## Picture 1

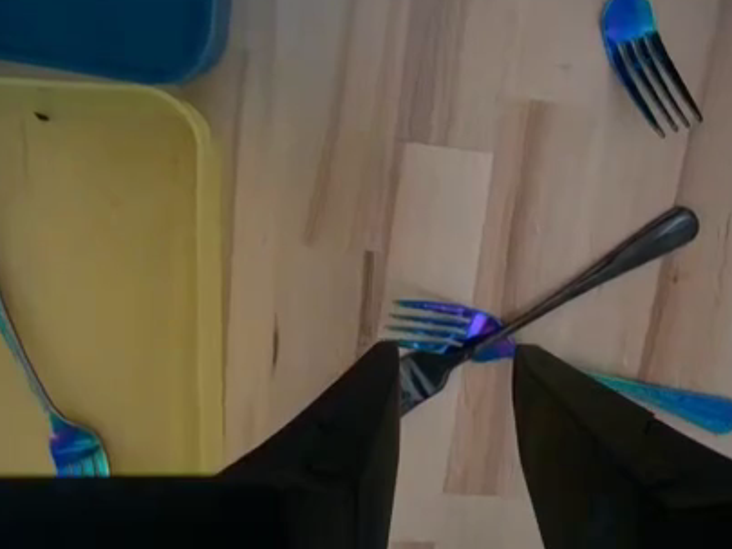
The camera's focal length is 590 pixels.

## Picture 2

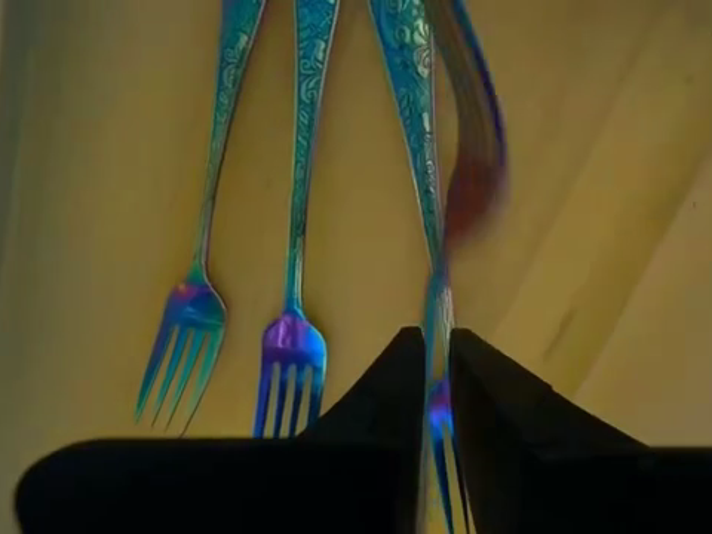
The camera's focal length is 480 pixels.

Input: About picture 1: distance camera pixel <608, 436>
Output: About 0.069 m.
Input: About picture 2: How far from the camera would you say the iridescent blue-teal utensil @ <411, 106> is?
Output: About 0.150 m.
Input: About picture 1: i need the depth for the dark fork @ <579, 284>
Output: About 0.275 m.
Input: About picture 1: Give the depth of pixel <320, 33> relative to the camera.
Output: About 0.248 m.
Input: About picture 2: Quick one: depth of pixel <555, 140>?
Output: About 0.149 m.
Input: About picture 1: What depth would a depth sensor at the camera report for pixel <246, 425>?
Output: About 0.285 m.
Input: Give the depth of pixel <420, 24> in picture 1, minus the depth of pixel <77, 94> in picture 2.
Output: 0.086 m.
